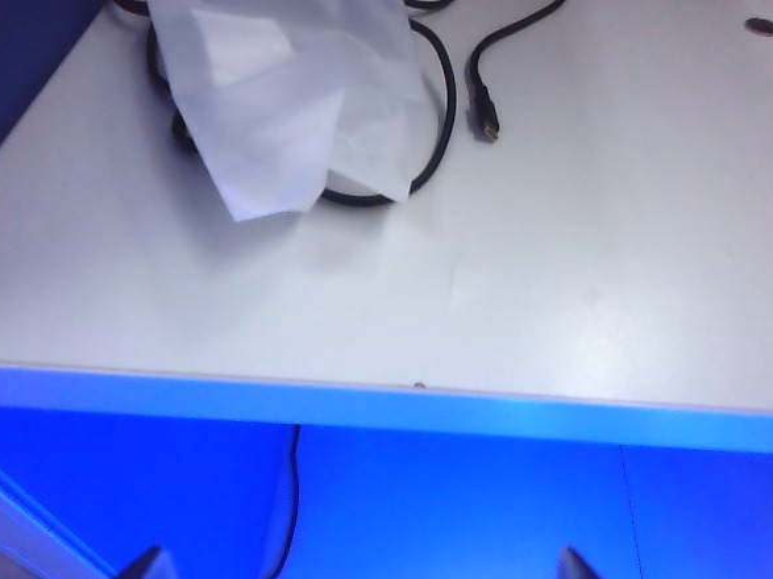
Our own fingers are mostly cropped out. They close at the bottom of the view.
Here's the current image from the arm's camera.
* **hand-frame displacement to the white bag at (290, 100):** left: 3.7 centimeters, up: 4.5 centimeters, forward: 15.1 centimeters
